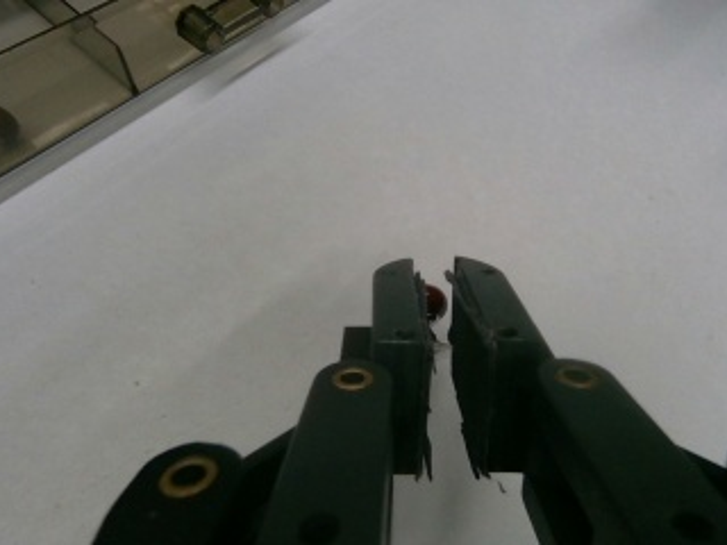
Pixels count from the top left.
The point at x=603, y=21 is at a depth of 194 millimetres.
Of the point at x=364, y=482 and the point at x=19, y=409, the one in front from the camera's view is the point at x=364, y=482.
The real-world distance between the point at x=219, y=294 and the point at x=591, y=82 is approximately 150 millimetres.
